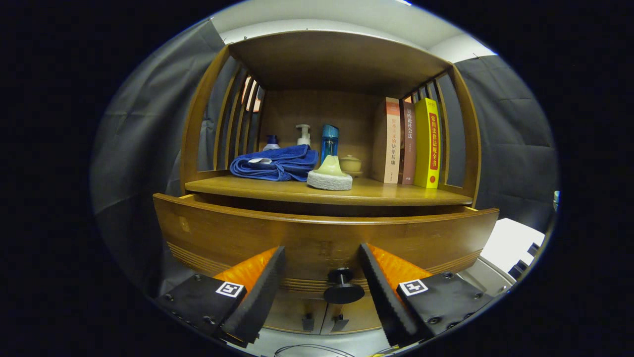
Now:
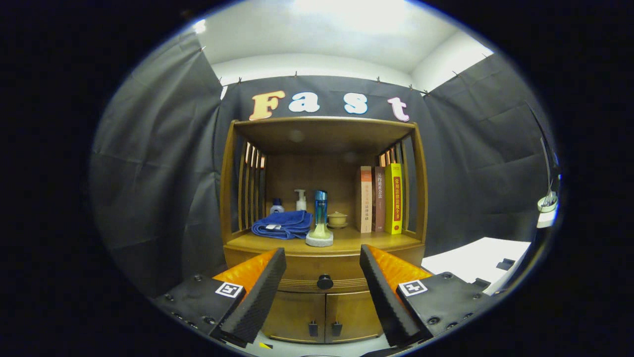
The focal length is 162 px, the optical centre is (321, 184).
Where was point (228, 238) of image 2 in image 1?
[191, 177]
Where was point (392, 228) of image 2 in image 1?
[426, 179]
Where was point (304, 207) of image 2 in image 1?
[307, 144]
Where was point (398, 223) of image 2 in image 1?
[435, 173]
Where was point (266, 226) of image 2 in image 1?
[250, 160]
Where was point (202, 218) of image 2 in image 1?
hidden
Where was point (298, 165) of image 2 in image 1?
[303, 100]
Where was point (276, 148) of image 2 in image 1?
[279, 78]
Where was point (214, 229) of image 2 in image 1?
hidden
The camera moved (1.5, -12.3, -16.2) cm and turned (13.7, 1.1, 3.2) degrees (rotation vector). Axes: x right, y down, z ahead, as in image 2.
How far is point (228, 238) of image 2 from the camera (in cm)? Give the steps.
Same point in image 1: (191, 177)
Lens distortion: too large to triangulate
Depth by eye ≈ 38.7 cm
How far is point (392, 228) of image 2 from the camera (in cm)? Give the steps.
Same point in image 1: (426, 179)
Lens distortion: too large to triangulate
Depth by eye ≈ 51.6 cm
